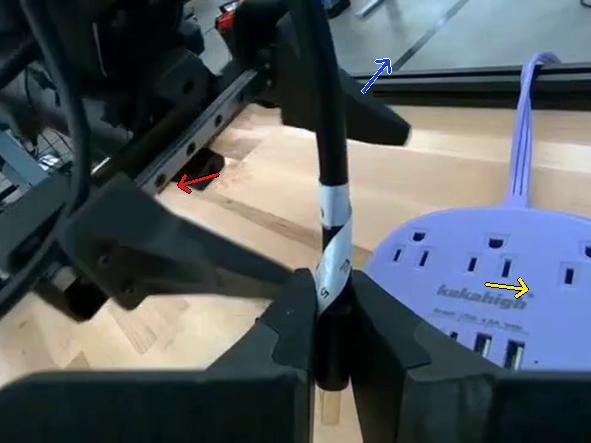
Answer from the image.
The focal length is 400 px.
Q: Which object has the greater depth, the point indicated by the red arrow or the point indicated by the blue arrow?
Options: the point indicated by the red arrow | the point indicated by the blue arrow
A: the point indicated by the blue arrow
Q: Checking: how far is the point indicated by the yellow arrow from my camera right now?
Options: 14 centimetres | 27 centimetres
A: 14 centimetres
